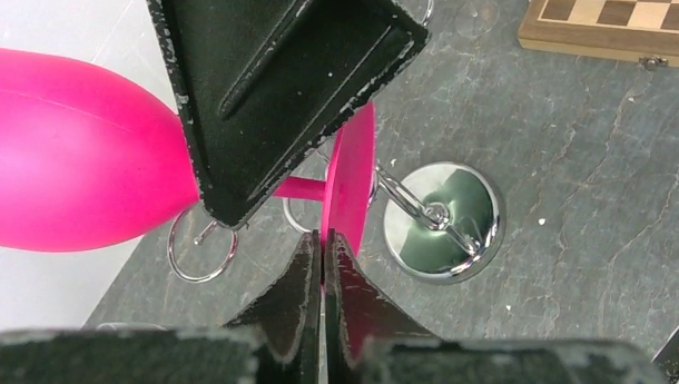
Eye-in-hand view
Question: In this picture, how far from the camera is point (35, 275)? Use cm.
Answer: 79

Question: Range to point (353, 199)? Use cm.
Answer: 18

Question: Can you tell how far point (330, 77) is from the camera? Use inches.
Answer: 5

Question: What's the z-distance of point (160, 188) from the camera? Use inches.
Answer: 7

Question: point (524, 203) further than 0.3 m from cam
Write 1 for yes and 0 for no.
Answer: 1

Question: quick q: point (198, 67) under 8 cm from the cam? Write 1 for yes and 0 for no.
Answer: 0

